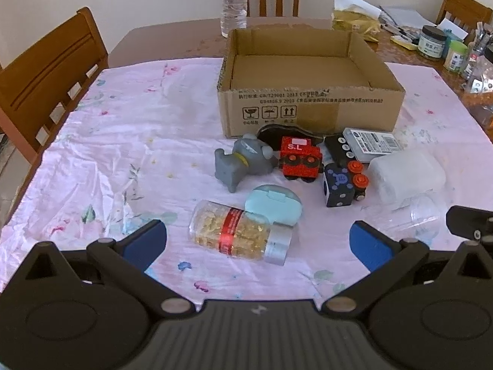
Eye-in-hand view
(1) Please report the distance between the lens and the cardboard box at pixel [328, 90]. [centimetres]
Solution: Estimated at 33.3 centimetres.
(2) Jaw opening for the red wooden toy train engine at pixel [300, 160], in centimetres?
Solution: Probably around 4.9 centimetres.
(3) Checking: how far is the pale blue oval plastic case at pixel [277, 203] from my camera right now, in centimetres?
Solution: The pale blue oval plastic case at pixel [277, 203] sits about 28.5 centimetres away.
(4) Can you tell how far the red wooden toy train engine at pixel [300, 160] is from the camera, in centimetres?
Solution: I'd estimate 31.9 centimetres.
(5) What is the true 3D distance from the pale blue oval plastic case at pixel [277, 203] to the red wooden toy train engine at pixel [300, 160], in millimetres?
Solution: Just about 62 millimetres.
